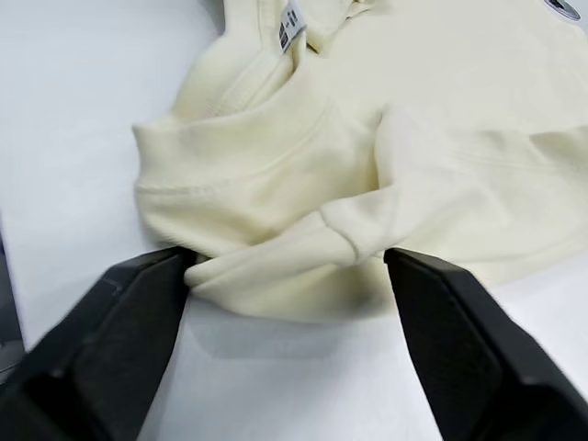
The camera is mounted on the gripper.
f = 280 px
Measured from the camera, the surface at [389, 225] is 0.09 m away.
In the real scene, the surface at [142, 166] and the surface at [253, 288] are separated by 0.05 m, point to point.
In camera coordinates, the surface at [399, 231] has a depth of 0.09 m.
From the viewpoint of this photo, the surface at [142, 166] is 0.09 m away.
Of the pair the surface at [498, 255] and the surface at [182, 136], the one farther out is the surface at [498, 255].
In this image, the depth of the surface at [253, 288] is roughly 0.08 m.
